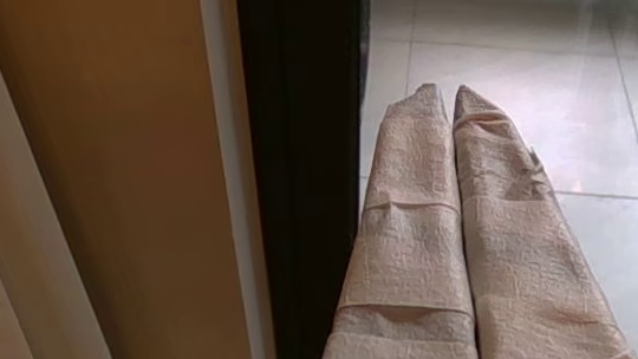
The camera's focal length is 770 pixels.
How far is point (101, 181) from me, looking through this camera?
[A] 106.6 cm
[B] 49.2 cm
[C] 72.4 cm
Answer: C
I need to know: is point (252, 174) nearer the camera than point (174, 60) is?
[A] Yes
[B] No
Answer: B
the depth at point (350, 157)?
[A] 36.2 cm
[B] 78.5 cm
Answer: B
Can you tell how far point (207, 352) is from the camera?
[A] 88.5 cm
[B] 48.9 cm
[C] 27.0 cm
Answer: A
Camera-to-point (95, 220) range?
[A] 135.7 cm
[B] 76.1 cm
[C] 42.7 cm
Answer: B
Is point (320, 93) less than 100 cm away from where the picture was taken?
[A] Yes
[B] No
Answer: A
